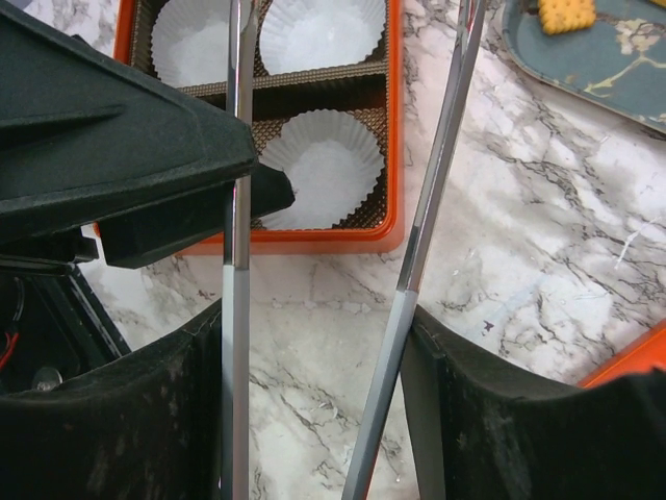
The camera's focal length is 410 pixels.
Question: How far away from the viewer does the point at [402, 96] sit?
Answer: ~26.3 centimetres

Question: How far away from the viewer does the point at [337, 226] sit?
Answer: ~27.7 centimetres

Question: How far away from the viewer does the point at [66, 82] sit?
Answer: ~10.4 centimetres

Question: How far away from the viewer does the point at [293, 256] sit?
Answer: ~29.3 centimetres

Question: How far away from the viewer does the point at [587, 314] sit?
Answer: ~24.1 centimetres

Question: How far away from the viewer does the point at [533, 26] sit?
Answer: ~27.0 centimetres

